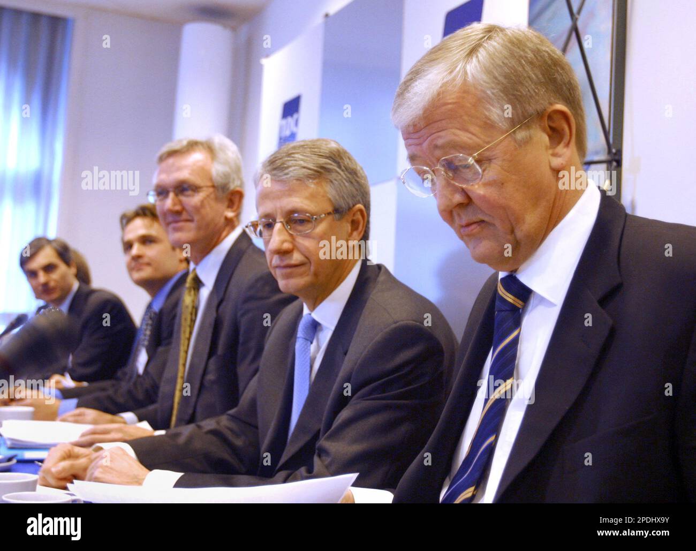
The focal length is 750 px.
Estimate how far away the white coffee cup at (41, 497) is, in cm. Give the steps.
Opposite edges: (1, 500), (80, 500)
Actual size ≈ 13.7 cm
Size in pixels = 80 - 1 = 79 px
Depth = focal length * actual size / size in pixels = 750 * 13.7 / 79 = 130.1 cm
